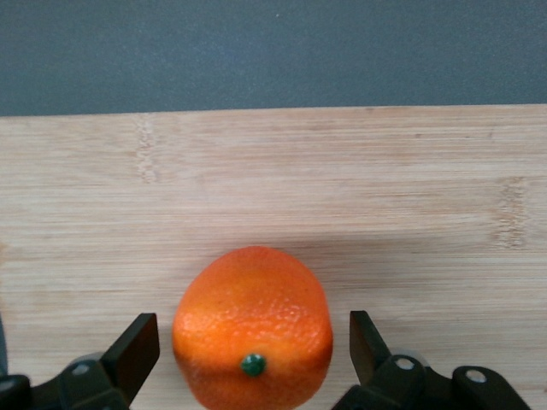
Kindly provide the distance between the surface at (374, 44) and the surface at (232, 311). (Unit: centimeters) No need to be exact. 15 centimeters
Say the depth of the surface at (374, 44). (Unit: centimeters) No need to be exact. 17 centimeters
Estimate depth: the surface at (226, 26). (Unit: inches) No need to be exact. 7 inches
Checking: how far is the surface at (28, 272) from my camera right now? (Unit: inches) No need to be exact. 7 inches
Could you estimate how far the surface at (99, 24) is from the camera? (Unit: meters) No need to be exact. 0.17 meters
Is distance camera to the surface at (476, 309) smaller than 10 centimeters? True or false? False
